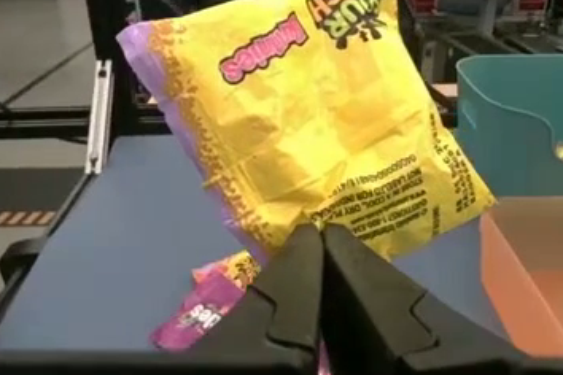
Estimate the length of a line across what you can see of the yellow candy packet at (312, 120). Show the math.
Physical span ~ 5.7 cm
Edge pixels: (201, 169), (418, 75)
Span in the image = sqrt((418 - 201)**2 + (169 - 75)**2) = 236 px
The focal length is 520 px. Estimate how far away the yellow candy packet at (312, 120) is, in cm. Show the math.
Depth = focal length * physical span / span in the image = 520 * 5.7 / 236 = 12.6 cm
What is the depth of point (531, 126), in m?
0.428
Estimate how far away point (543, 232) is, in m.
0.407
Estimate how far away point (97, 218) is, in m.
0.514
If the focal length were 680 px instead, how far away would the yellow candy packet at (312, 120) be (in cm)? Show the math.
Depth = focal length * physical span / span in the image = 680 * 5.7 / 236 = 16.4 cm
